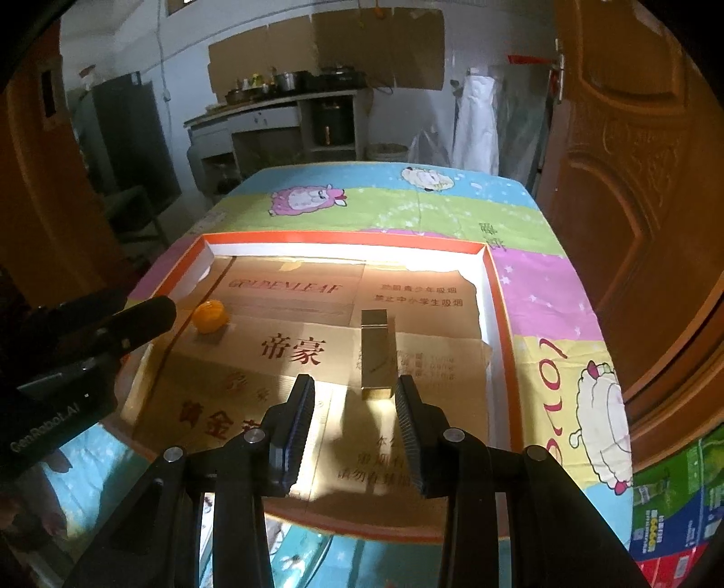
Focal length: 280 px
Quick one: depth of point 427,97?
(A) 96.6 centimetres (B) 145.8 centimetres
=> (B) 145.8 centimetres
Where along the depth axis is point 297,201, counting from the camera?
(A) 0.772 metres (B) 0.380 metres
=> (B) 0.380 metres
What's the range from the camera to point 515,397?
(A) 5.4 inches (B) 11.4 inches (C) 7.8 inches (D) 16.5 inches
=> (A) 5.4 inches
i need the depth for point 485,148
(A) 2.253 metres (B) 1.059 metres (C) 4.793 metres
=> (B) 1.059 metres
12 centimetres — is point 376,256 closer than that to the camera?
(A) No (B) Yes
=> (A) No
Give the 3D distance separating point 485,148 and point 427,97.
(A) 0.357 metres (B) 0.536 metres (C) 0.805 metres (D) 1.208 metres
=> (C) 0.805 metres
